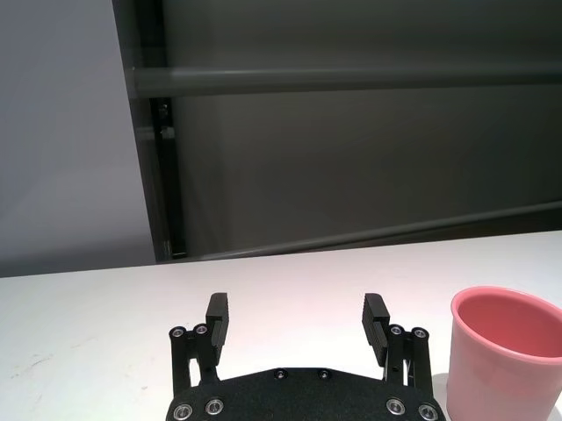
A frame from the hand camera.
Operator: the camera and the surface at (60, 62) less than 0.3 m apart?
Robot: No
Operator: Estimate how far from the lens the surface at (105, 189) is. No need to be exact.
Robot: It's about 0.44 m away.
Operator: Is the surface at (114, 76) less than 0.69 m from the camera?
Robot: Yes
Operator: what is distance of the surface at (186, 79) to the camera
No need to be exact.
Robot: Maybe 0.55 m.
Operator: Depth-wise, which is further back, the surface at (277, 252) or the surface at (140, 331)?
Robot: Farther: the surface at (277, 252)
